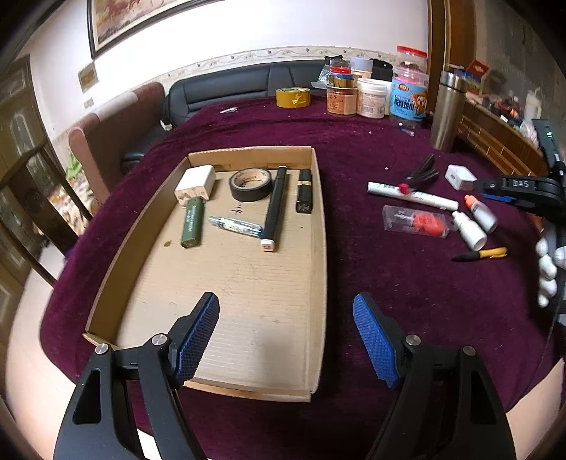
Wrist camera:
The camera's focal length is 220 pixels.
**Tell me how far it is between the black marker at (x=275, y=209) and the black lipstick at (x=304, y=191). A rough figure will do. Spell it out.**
four centimetres

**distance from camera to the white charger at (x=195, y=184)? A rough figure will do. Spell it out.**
twenty-six centimetres

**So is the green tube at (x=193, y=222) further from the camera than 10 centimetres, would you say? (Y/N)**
Y

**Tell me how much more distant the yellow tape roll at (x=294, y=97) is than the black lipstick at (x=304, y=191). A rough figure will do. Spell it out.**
twenty-eight centimetres

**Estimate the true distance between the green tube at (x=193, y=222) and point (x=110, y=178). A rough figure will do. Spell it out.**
one hundred twenty-eight centimetres

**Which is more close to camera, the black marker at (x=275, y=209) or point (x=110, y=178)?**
the black marker at (x=275, y=209)

